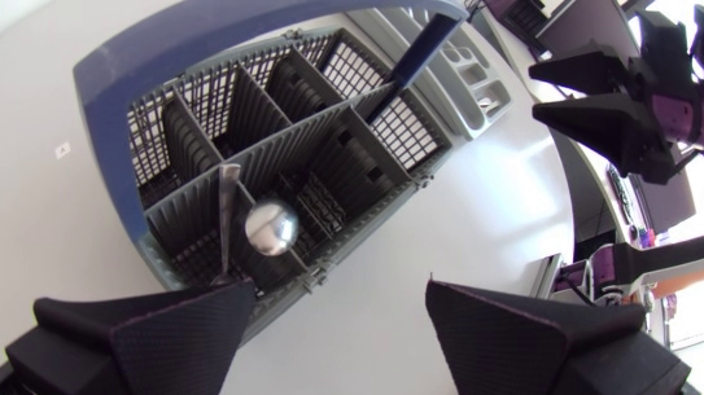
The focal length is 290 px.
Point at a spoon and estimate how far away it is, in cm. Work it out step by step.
Pixel: (269, 227)
Opposite edges: (246, 215), (296, 240)
Size in the image = sqrt((296 - 246)^2 + (240 - 215)^2) = 56 px
Actual size: about 2.9 cm
Distance from the camera = focal length * actual size / size in the image = 290 * 2.9 / 56 = 15.0 cm
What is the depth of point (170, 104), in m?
0.159
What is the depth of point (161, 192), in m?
0.218
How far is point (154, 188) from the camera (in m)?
0.215
